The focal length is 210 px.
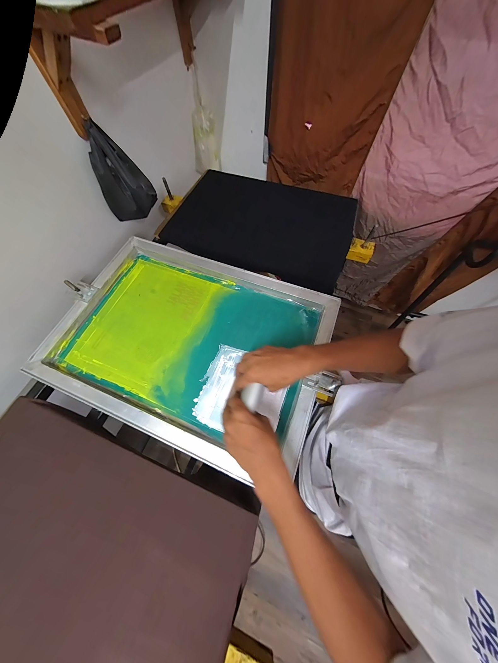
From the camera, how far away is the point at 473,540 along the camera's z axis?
156 millimetres

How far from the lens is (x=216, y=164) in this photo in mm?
1020

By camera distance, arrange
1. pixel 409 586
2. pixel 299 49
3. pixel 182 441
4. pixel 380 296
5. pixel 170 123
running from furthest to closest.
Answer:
pixel 380 296
pixel 170 123
pixel 299 49
pixel 182 441
pixel 409 586

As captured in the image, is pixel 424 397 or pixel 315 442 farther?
pixel 315 442

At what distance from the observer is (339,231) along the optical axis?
760 mm

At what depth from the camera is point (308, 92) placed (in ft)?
2.312

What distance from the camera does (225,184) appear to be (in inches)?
31.51

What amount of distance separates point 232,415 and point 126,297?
0.479 meters

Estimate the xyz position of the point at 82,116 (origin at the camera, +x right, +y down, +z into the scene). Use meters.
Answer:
(-0.414, -0.532, 0.517)

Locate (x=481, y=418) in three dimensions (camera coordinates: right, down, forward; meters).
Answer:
(0.210, 0.079, 0.189)

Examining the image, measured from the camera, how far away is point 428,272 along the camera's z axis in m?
1.016

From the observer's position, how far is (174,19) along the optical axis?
0.660 metres

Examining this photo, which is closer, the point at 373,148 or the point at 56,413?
the point at 56,413

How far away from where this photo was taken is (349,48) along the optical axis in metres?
0.562

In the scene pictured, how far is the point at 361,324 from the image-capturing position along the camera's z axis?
4.902ft

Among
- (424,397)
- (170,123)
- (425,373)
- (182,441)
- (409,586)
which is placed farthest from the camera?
(170,123)

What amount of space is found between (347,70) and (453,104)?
0.323 metres

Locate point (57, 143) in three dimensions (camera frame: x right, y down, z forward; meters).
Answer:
(-0.549, -0.540, 0.598)

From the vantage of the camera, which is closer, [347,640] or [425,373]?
[347,640]

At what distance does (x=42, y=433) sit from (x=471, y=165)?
1.446m

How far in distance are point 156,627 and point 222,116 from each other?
148.1 cm

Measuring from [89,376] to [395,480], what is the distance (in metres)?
0.625

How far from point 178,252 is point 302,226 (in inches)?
19.21
